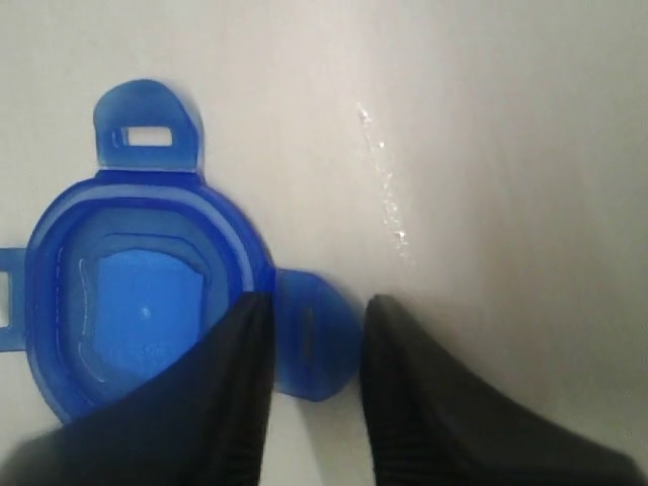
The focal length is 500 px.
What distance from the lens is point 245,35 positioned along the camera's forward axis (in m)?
0.130

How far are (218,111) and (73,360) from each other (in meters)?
0.090

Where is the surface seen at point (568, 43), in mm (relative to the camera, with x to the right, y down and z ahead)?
(52, -37, 106)

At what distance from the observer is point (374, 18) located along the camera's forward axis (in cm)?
11.9

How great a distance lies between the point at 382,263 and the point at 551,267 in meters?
0.037

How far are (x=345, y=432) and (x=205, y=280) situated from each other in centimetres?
5.4

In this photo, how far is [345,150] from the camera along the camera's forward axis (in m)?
0.124

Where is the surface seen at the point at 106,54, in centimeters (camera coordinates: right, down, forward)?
(-6.2, -4.8, 14.4)

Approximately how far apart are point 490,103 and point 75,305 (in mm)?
131

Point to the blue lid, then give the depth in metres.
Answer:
[143,294], 0.144 metres

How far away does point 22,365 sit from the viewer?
0.165 meters

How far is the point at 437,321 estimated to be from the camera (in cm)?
11.8

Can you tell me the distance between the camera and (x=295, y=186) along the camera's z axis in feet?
0.422

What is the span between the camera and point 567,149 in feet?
0.352

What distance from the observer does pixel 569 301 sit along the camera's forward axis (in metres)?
0.110
